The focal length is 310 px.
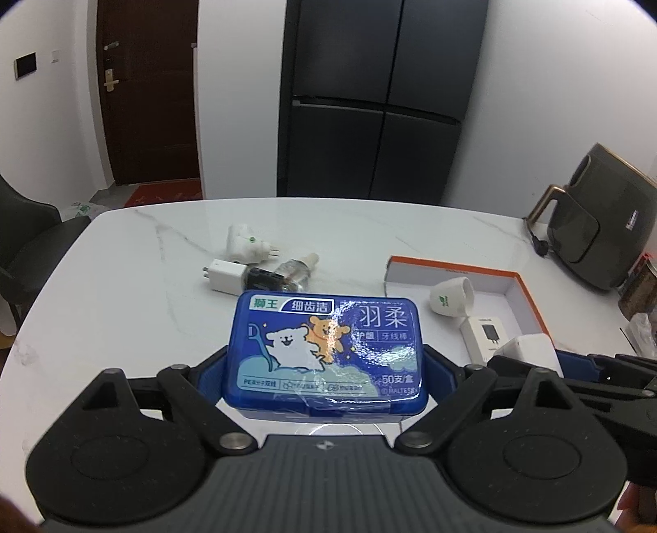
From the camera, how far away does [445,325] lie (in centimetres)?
40.6

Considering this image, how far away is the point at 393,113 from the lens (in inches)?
47.07

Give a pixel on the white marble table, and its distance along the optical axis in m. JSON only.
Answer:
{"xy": [123, 308], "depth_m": 0.367}

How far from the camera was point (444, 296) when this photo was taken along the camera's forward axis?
391 millimetres

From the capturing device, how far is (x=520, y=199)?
1.020m

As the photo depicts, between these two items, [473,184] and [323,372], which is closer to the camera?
[323,372]

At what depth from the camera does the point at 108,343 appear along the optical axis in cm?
32.2

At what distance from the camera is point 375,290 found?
44.9 cm

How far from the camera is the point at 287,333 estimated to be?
129 millimetres

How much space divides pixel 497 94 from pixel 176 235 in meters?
1.352

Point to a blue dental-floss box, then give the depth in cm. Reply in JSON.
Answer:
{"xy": [327, 349], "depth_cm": 12.6}

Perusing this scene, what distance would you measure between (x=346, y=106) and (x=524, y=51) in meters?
0.819

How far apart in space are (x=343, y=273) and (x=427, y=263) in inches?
4.99

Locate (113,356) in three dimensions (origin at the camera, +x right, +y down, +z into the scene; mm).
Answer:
(-272, 95, 310)

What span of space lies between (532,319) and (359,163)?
1143mm

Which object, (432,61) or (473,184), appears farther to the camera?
(473,184)

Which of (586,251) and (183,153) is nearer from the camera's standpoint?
(586,251)

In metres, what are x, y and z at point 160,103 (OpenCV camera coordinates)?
(-1.169, -1.236, 1.639)

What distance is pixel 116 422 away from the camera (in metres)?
0.056
